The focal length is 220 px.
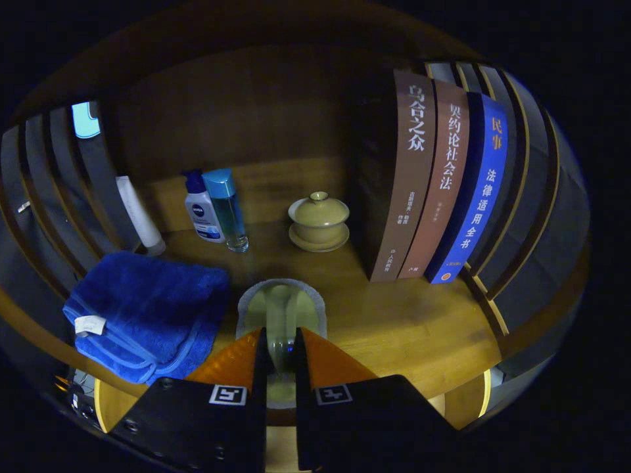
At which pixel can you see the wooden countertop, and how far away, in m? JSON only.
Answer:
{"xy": [402, 322], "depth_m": 0.207}

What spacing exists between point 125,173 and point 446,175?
46.8 centimetres

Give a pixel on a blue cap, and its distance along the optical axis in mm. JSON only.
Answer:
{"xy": [219, 183], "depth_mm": 227}

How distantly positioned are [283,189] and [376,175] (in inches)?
6.61

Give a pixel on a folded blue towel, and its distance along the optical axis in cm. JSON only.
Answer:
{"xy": [146, 315], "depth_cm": 13.9}

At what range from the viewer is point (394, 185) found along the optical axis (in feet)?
0.57

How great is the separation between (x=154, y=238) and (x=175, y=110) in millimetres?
248

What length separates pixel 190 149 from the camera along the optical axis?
0.874 feet

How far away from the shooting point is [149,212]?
0.32 m

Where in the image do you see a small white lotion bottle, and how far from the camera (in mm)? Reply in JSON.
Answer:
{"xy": [202, 210], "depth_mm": 281}

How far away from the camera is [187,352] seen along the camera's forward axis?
0.15 m

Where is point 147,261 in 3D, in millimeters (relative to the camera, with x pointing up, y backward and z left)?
(-32, -199, 199)

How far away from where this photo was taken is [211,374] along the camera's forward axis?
7.0 centimetres

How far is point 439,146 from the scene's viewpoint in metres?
0.15

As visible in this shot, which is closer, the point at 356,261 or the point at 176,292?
the point at 176,292

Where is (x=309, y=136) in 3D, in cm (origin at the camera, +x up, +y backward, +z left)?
(16.7, -28.4, 0.4)

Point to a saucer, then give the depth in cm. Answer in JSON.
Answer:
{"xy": [321, 247], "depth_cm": 29.3}

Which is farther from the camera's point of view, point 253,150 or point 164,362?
point 253,150

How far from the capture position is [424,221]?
0.20 meters

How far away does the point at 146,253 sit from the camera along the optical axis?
0.937ft

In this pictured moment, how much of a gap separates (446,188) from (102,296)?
38.5 centimetres

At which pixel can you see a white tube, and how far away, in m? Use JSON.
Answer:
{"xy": [139, 217], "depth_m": 0.250}

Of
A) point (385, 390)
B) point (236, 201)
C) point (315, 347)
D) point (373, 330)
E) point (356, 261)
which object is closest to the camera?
point (385, 390)
